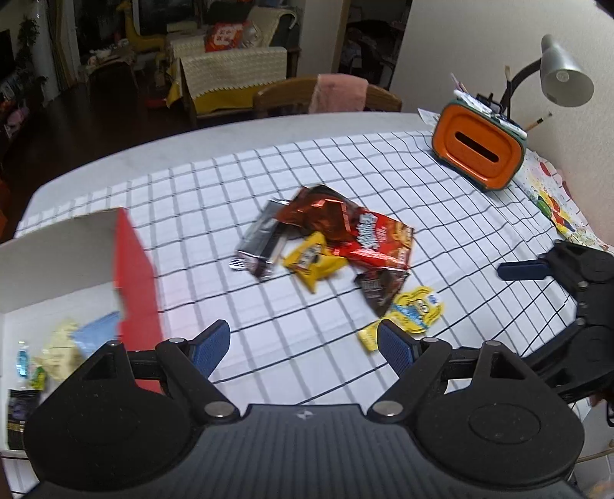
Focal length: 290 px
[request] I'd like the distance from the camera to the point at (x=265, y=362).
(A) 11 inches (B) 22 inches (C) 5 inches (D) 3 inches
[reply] (A) 11 inches
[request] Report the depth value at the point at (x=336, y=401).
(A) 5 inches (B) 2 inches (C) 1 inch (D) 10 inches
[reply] (D) 10 inches
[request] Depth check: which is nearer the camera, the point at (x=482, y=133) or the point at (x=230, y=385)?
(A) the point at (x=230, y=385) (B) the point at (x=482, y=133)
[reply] (A) the point at (x=230, y=385)
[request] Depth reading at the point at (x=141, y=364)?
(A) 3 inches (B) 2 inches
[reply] (A) 3 inches
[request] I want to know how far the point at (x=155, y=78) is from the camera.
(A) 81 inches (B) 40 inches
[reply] (A) 81 inches
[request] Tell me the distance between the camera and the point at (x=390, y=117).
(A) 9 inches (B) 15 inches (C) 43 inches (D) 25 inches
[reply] (D) 25 inches
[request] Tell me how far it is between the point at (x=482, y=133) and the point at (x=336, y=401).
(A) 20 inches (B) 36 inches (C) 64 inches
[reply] (A) 20 inches
